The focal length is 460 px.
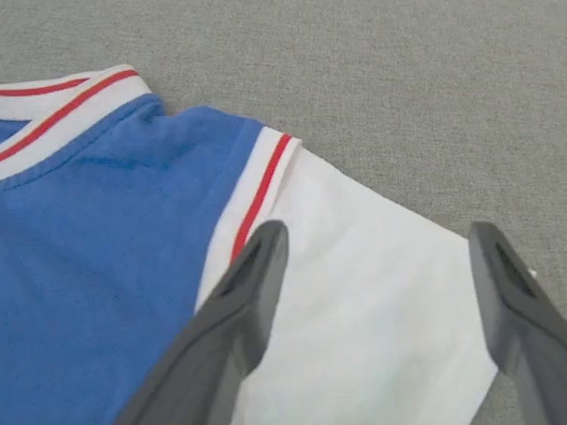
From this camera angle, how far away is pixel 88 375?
0.18 m

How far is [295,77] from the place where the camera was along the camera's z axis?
0.26 m

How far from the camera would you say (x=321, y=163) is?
0.23m

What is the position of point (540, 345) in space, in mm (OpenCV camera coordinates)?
(42, 22, 71)

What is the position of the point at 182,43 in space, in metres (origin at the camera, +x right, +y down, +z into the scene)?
(-0.057, -0.098, 0.275)

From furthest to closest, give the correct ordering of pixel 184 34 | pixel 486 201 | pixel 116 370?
pixel 184 34
pixel 486 201
pixel 116 370

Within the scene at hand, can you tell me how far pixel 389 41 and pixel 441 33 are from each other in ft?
0.13

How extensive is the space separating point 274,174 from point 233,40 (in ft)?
0.35

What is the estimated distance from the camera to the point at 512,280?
8.4cm

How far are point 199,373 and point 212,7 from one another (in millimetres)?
272

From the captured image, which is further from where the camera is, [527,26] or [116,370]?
[527,26]

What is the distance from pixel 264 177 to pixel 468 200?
0.10m

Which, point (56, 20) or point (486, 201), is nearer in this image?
point (486, 201)

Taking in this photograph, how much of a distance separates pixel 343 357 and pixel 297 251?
4.8 cm

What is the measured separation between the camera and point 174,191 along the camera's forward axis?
0.22 meters

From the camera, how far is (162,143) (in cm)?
22.3

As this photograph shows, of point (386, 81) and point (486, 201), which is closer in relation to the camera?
point (486, 201)

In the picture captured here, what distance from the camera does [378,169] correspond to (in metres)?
0.23

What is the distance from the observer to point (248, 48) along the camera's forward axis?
274 millimetres

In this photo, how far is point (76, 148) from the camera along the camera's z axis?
0.737ft

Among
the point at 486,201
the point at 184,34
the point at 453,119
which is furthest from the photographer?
the point at 184,34

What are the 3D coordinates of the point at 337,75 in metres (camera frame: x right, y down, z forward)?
(0.031, -0.079, 0.262)

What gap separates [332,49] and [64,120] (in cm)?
14.5
